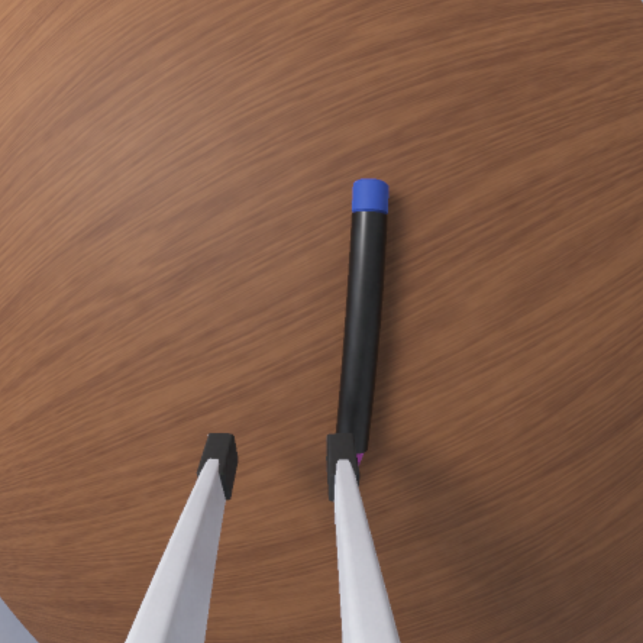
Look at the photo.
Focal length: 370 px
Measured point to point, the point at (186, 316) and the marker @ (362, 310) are 7.3 cm apart.
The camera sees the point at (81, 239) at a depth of 14.9 cm.
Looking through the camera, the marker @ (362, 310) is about 12.8 cm away.
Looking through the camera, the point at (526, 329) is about 13.6 cm away.
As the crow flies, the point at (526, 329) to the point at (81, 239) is 20.3 cm.
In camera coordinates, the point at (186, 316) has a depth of 14.8 cm.
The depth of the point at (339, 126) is 13.4 cm.
